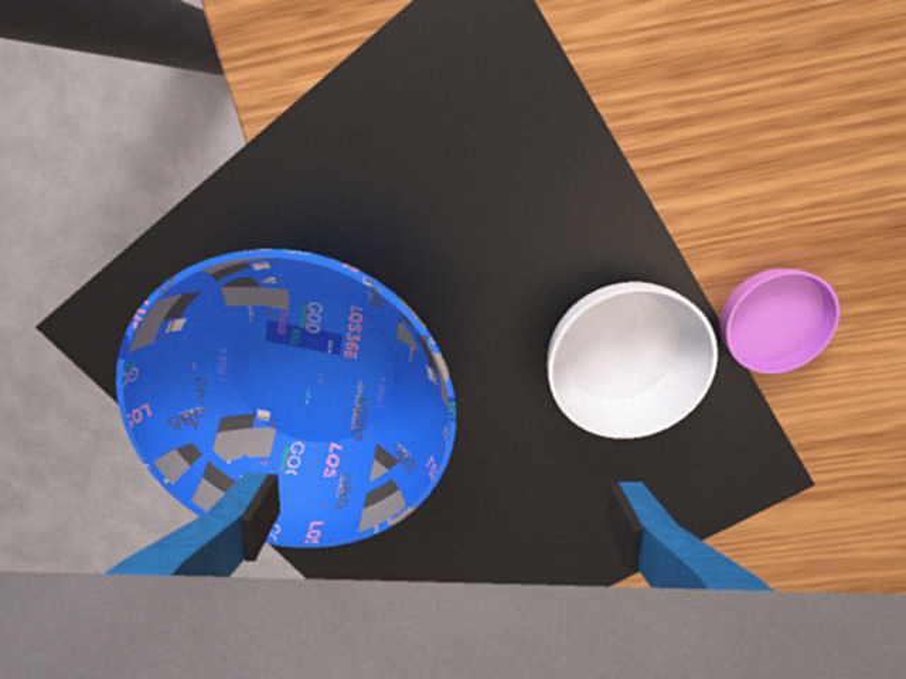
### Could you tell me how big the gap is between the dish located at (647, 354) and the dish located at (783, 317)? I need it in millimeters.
15 mm

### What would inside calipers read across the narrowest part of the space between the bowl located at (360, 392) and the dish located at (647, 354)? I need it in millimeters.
56 mm

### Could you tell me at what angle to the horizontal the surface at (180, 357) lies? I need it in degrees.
50 deg

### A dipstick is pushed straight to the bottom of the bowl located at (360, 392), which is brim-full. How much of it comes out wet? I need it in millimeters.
50 mm

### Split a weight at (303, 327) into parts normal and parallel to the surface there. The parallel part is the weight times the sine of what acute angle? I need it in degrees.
0 deg

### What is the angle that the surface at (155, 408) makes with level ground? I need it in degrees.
64 deg

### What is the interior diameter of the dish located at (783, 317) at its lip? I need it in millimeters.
58 mm

